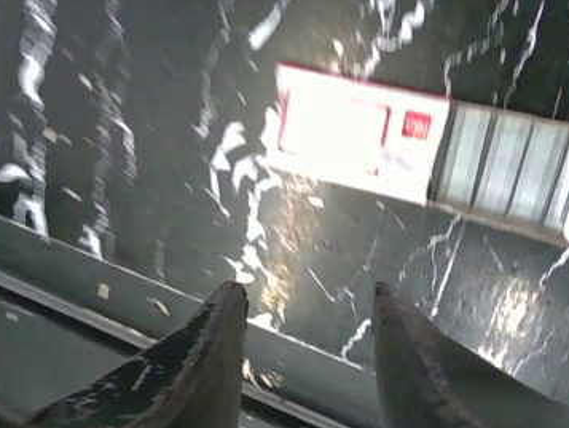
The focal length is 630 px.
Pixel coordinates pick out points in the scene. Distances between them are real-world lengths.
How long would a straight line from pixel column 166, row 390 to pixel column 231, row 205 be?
192 mm.
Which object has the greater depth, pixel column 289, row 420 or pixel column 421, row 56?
Pixel column 289, row 420.
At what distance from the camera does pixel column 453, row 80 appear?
229 mm.
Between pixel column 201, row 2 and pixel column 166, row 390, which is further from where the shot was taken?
Pixel column 201, row 2.
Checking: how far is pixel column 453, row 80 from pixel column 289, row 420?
169 mm.
